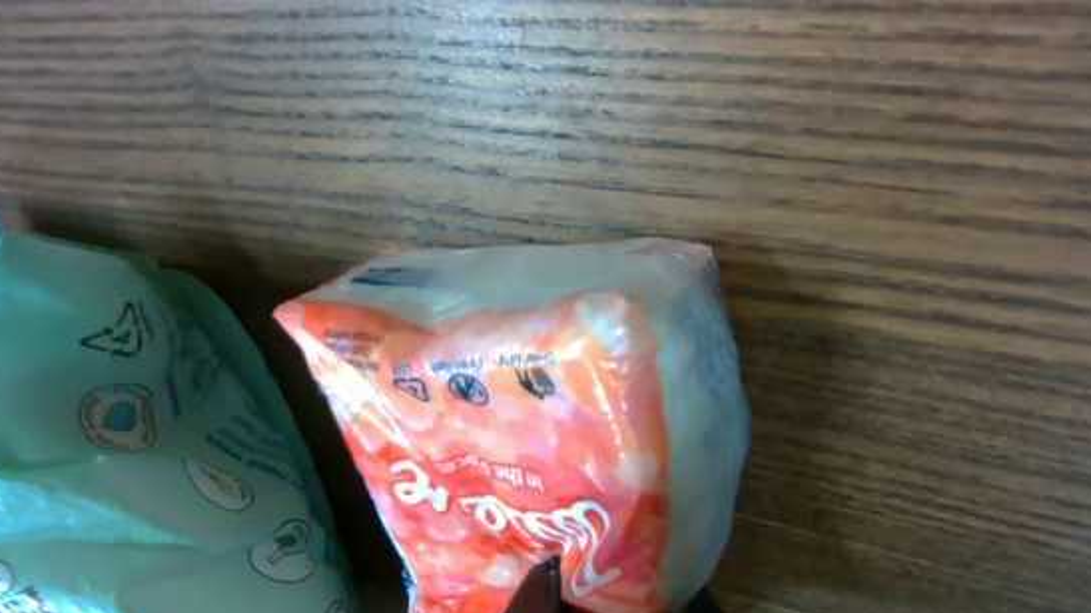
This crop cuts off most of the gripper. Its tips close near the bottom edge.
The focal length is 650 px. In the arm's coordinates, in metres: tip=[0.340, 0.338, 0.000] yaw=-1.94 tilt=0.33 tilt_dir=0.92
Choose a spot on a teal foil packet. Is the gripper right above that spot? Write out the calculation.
Teal foil packet: at (166, 566)
Spot straight below the gripper: (617, 594)
Offset right in the picture ~ -0.057 m
Offset up in the picture ~ 0.008 m
Picture right, in the arm's axes = (cos(yaw), sin(yaw)) = (cos(-1.94), sin(-1.94)) = (-0.361, -0.933)
Picture up, in the arm's axes = (-sin(yaw), cos(yaw)) = (0.933, -0.361)
Move = offset right * picture right + offset up * picture up = -0.057 * (-0.361, -0.933) + 0.008 * (0.933, -0.361) = (0.028, 0.050) m
New position = tip + move = (0.340, 0.338) + (0.028, 0.050) = (0.368, 0.388) m
Length of the move = sqrt(0.028**2 + 0.050**2) = 0.057 m
Lined up (within 0.02 m)? 0.057 >= 0.02, so no
